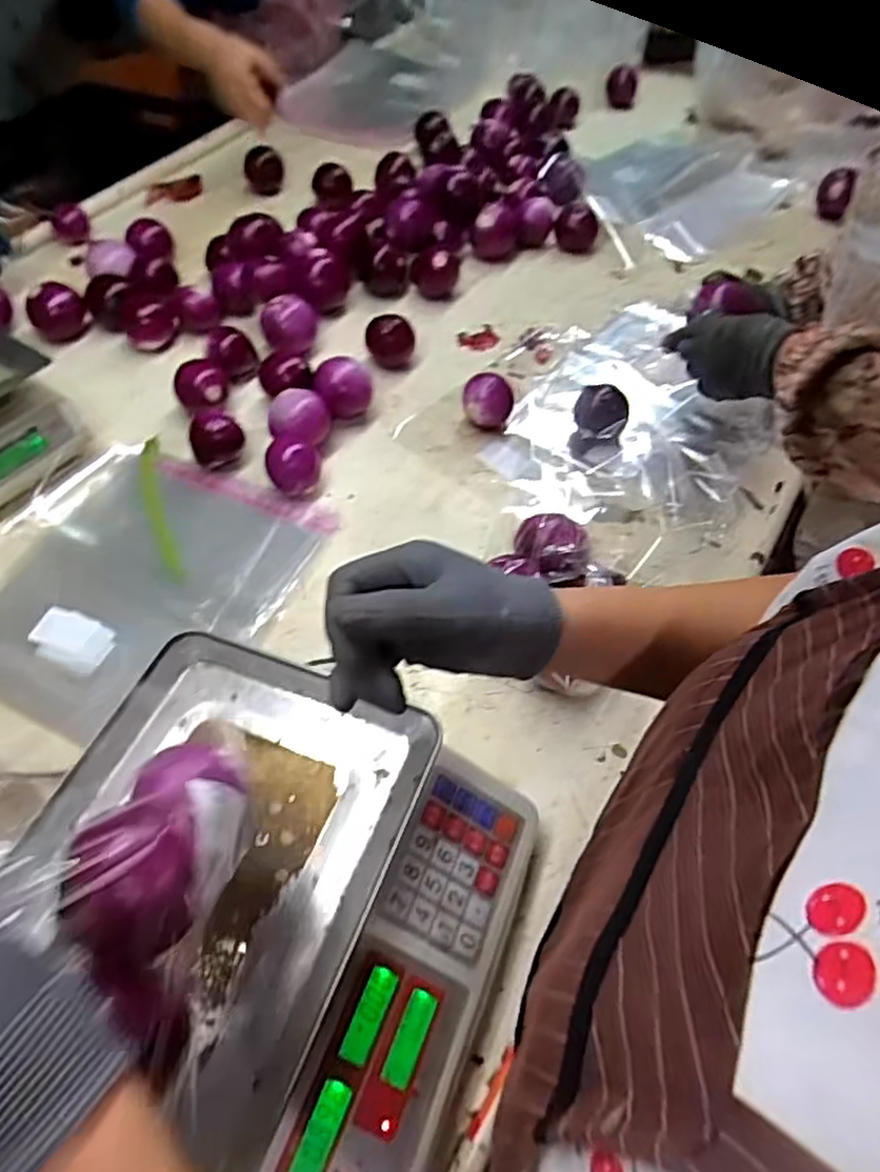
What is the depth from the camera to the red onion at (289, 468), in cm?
83.3
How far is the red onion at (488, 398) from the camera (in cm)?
88.5
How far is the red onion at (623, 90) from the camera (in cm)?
127.7
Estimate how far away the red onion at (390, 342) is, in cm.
96.0
